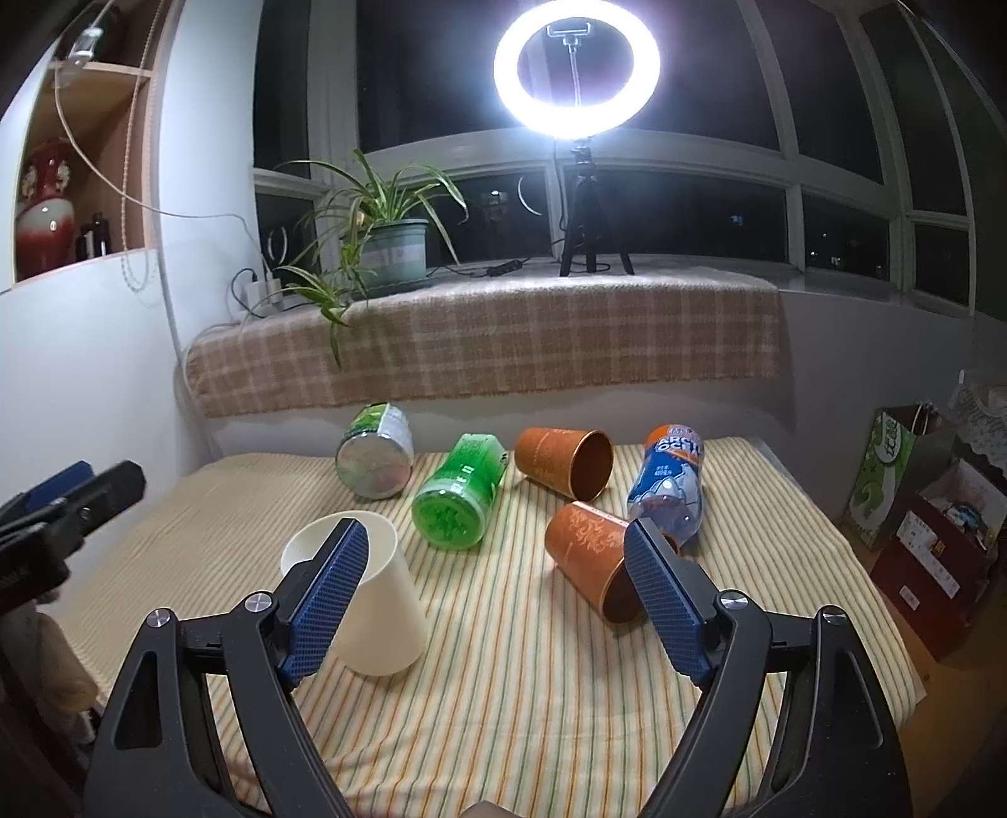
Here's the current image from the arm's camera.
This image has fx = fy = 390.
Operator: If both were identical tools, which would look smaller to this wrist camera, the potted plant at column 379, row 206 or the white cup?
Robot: the potted plant
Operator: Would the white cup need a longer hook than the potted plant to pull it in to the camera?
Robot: no
